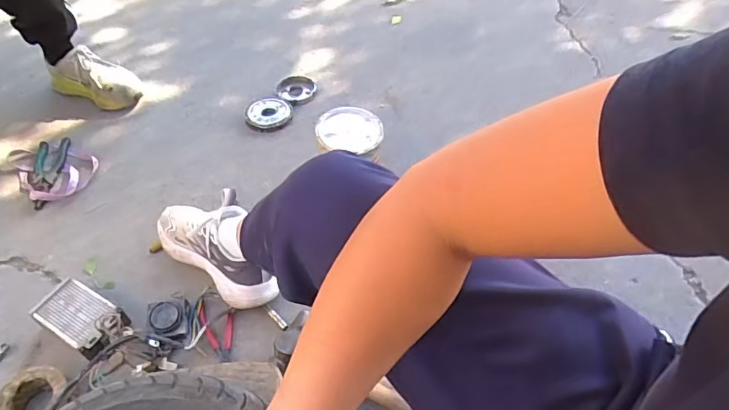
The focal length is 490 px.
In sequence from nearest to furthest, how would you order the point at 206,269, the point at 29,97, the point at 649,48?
the point at 206,269
the point at 29,97
the point at 649,48

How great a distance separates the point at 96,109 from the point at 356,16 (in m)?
0.72

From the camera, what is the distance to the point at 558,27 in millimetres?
1322

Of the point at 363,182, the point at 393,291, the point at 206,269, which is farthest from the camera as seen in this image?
the point at 206,269

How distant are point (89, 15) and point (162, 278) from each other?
34.96 inches

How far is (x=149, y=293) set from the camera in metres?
0.80

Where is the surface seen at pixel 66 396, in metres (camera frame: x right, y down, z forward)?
(-0.421, 0.270, 0.657)

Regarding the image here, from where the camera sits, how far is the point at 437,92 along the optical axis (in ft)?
3.82

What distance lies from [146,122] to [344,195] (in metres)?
0.86

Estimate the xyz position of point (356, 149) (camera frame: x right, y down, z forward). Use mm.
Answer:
(-16, -99, 887)

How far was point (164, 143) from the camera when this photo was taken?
1.04m

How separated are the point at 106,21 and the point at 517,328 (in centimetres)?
134.7

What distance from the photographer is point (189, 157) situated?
1003 millimetres

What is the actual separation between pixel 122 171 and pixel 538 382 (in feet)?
2.90

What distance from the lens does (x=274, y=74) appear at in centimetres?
121.5

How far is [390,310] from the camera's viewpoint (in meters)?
0.32

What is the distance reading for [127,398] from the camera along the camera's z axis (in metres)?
0.51

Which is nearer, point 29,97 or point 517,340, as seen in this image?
point 517,340

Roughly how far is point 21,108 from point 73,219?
477 mm

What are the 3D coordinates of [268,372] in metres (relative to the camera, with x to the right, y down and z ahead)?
(-0.124, 0.216, 0.620)

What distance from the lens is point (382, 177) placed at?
401 mm

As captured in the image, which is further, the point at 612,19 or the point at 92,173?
the point at 612,19

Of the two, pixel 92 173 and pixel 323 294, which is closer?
pixel 323 294
